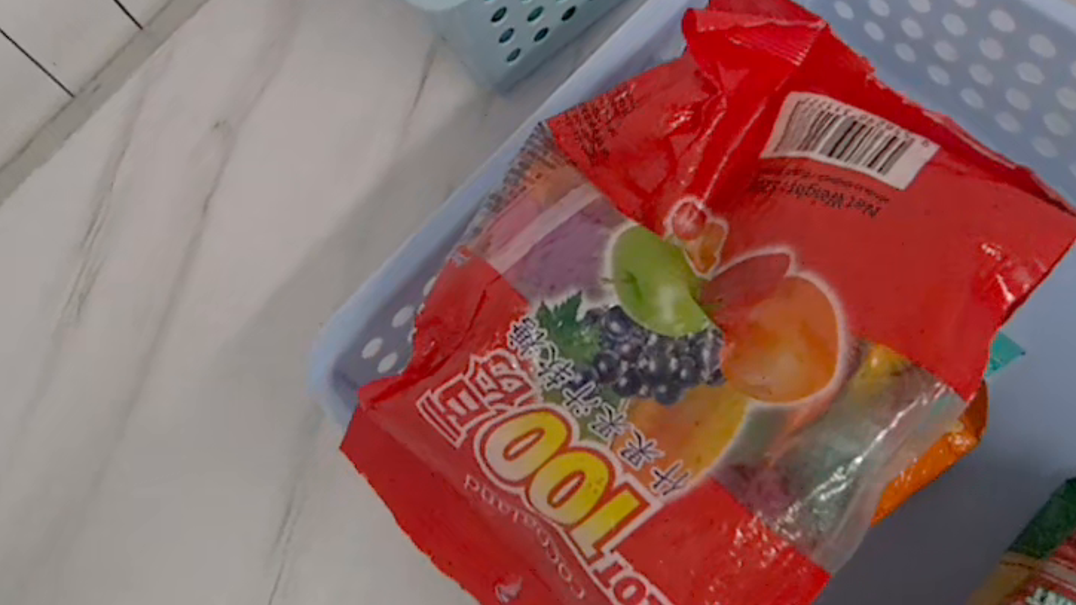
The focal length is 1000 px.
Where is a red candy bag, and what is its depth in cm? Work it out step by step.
Location: (743, 268)
Opposite edges: (492, 197), (878, 510)
Size in pixels = √((878 - 492)² + (510 - 197)²) = 497 px
Physical size ≈ 12.3 cm
Distance = focal length · physical size / size in pixels = 1000 · 12.3 / 497 = 24.7 cm
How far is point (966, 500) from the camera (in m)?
0.336
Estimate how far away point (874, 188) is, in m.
0.262
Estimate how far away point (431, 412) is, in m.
0.270
